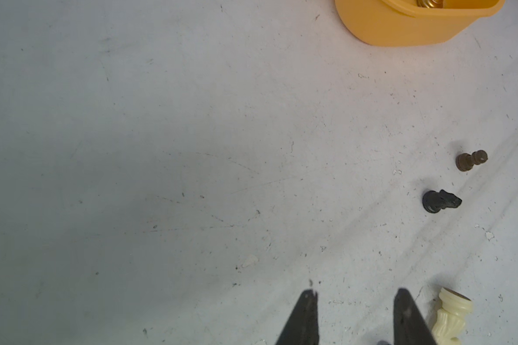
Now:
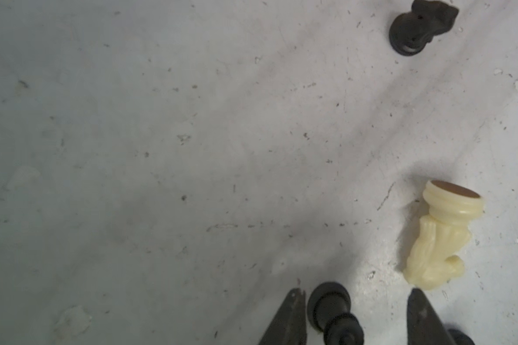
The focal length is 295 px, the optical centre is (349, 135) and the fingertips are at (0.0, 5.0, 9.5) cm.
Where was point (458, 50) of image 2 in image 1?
[456, 212]
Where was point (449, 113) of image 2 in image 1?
[451, 247]
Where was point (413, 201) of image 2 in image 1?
[432, 299]
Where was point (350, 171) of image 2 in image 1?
[400, 276]
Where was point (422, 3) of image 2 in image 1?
[444, 193]
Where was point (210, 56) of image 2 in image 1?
[339, 205]
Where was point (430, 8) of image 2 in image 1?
[448, 196]
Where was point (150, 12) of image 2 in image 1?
[315, 180]
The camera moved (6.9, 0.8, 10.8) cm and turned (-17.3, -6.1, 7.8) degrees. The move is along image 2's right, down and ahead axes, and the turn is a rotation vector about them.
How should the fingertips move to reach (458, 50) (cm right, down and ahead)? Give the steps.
Match in image 1: (456, 212)
Lens distortion: small, but non-square pixels can throw off triangulation
Depth ≈ 13.8 cm
Right of the camera ≈ 5.1 cm
Down from the camera ≈ -3.7 cm
From the fingertips = (right, down, depth) - fingertips = (5.1, -3.7, 13.8) - (0.0, 5.0, 9.5) = (5.1, -8.7, 4.3) cm
Is that point where the fingertips would close? no
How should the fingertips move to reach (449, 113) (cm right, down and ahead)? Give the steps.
Match in image 1: (451, 247)
Lens distortion: small
Without the rotation = (451, 247) rotated by (17.3, 6.1, -7.8) degrees = (489, 139)
Shift in x = 489 - 449 = 40 px
Pixels from centre = 489 - 349 = 140 px
Depth = (focal length × move right - pixels from centre × move ahead) / shift = (295 × 6.9 - 140 × 10.8) / 40 = (2035.5 - 1512) / 40 = 523.5 / 40 = 13.1 cm
Right of the camera = (x - centre x) × depth / focal length = (449 - 349) × 13.1 / 295 = 4.4 cm
Down from the camera = (y - centre y) × depth / focal length = (113 - 135) × 13.1 / 295 = -1.0 cm
From the fingertips = (right, down, depth) - fingertips = (4.4, -1.0, 13.1) - (0.0, 5.0, 9.5) = (4.4, -6.0, 3.6) cm
Is that point where the fingertips would close? no
